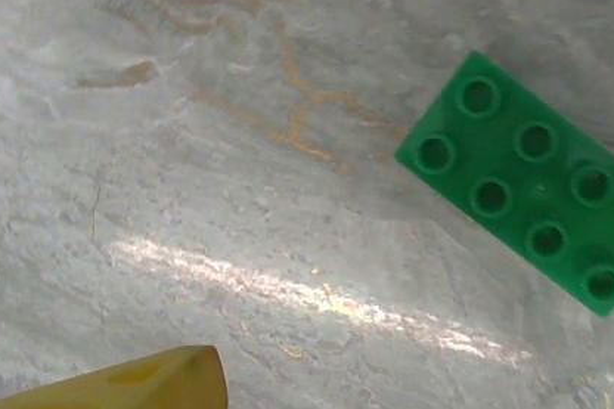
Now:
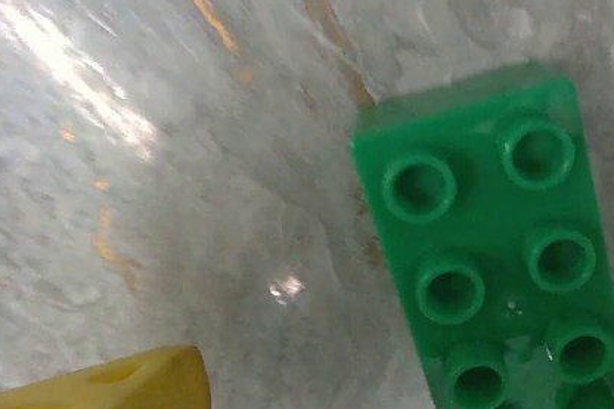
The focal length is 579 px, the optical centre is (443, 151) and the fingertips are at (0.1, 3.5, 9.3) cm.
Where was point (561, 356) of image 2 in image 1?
[582, 195]
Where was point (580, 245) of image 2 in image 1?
[540, 126]
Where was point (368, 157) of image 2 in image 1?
[405, 157]
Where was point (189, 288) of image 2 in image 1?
[392, 301]
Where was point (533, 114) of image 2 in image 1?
[464, 79]
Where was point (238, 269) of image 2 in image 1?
[408, 274]
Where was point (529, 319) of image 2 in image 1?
[555, 189]
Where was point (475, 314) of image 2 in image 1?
[513, 200]
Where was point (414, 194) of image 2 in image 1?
[437, 159]
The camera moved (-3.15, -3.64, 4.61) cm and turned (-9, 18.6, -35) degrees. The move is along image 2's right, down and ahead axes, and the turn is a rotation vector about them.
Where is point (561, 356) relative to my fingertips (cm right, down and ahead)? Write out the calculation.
In image 1: (582, 195)
Lens distortion: small
Corrected for the turn = (582, 195) rotated by (9, -18.6, 35) degrees = (380, 123)
Parallax in y = 123 - 356 = -233 px
Pixels from centre = 123 - 151 = -28 px
Depth = (focal length * move down - pixels from centre * move ahead) / parallax = (579 * (-3.64) - (-28) * 4.61) / (-233) = (-2107.56 - (-129.08)) / (-233) = -1978.48 / (-233) = 8.5 cm
Right of the camera = (x - centre x) * depth / focal length = (561 - 443) * 8.5 / 579 = 1.7 cm
Down from the camera = (y - centre y) * depth / focal length = (356 - 151) * 8.5 / 579 = 3.0 cm
Offset = (right, down, depth) - fingertips = (1.7, 3.0, 8.5) - (0.1, 3.5, 9.3) = (1.6, -0.5, -0.8) cm
Between the fingers? yes
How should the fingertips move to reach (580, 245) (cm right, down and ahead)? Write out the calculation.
In image 1: (540, 126)
Lens distortion: small
Corrected for the turn = (540, 126) rotated by (9, -18.6, 35) degrees = (386, 44)
Parallax in y = 44 - 245 = -201 px
Pixels from centre = 44 - 151 = -107 px
Depth = (focal length * move down - pixels from centre * move ahead) / parallax = (579 * (-3.64) - (-107) * 4.61) / (-201) = (-2107.56 - (-493.27)) / (-201) = -1614.29 / (-201) = 8.0 cm
Right of the camera = (x - centre x) * depth / focal length = (580 - 443) * 8.0 / 579 = 1.9 cm
Down from the camera = (y - centre y) * depth / focal length = (245 - 151) * 8.0 / 579 = 1.3 cm
Offset = (right, down, depth) - fingertips = (1.9, 1.3, 8.0) - (0.1, 3.5, 9.3) = (1.8, -2.2, -1.3) cm
Between the fingers? no
